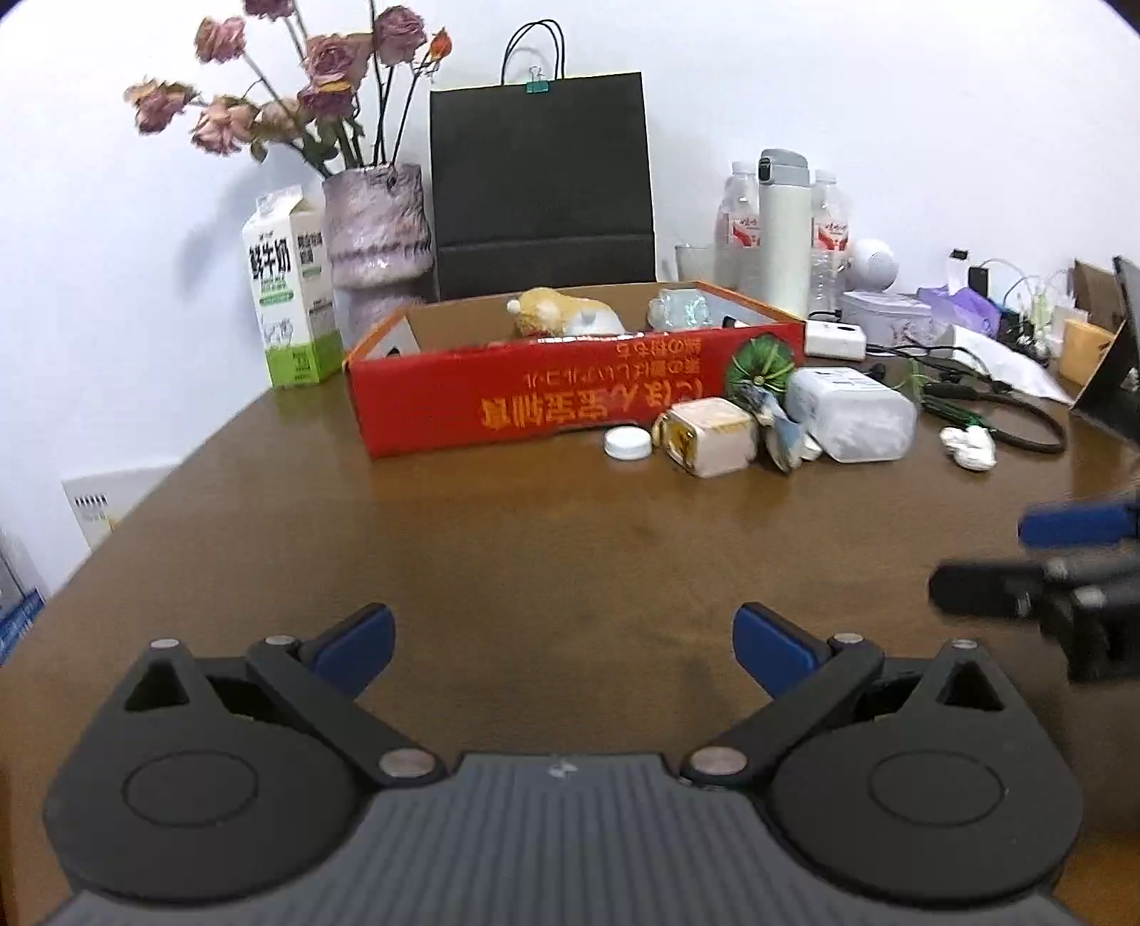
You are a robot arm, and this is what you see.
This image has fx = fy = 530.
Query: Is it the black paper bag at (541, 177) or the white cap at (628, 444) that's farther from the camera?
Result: black paper bag
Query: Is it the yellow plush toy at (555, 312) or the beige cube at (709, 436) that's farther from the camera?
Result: yellow plush toy
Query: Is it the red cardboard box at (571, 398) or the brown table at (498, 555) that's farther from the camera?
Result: red cardboard box
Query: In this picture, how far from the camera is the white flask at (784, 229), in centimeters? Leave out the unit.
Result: 52.3
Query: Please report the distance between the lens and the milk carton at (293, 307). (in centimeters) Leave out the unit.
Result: 50.7
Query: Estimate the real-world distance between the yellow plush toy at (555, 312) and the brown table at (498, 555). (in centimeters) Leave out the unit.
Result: 30.2
